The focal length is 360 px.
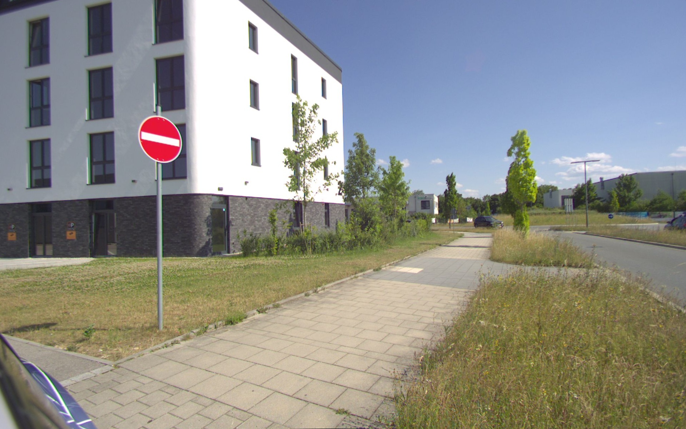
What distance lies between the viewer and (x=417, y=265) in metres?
11.3

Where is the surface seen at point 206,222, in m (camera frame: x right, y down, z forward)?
(-6.11, 0.44, 16.60)

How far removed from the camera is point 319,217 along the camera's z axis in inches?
1055

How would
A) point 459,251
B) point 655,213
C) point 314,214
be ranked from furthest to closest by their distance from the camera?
point 655,213 > point 314,214 > point 459,251

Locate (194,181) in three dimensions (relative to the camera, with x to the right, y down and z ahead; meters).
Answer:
(-6.57, -1.42, 16.30)

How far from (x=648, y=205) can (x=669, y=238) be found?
6728 centimetres

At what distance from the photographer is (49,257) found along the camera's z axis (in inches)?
741

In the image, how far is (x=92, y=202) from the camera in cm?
1810

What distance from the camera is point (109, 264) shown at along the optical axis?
14108mm

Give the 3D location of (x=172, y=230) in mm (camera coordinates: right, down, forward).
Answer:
(-7710, 792, 16648)

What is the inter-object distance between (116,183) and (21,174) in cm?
628

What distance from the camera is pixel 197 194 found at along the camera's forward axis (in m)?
16.5

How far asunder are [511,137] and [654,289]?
584 inches

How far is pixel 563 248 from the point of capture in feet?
39.6

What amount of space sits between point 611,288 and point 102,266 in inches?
628

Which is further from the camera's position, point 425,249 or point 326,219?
point 326,219

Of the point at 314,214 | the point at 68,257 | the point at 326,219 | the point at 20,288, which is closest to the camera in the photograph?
the point at 20,288

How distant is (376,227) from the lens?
54.7 ft

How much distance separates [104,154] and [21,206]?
231 inches

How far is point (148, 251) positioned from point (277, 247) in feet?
22.8

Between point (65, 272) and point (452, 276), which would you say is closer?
point (452, 276)

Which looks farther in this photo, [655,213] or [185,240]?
[655,213]

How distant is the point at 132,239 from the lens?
17.2m
